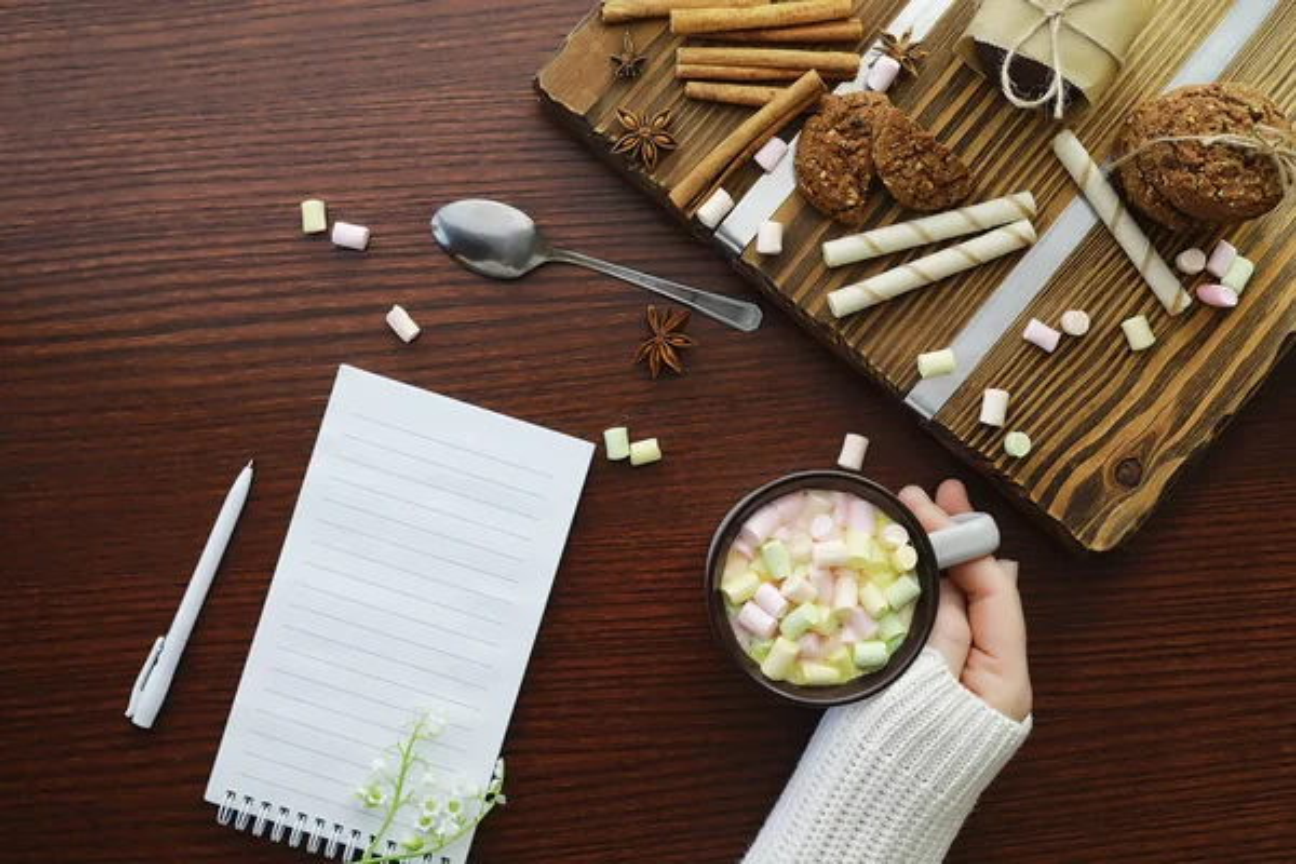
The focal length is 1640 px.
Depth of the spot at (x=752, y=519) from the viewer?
73.2 centimetres
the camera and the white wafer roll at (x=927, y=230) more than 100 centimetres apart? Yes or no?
no
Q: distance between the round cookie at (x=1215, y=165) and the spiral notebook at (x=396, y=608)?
41.9 centimetres
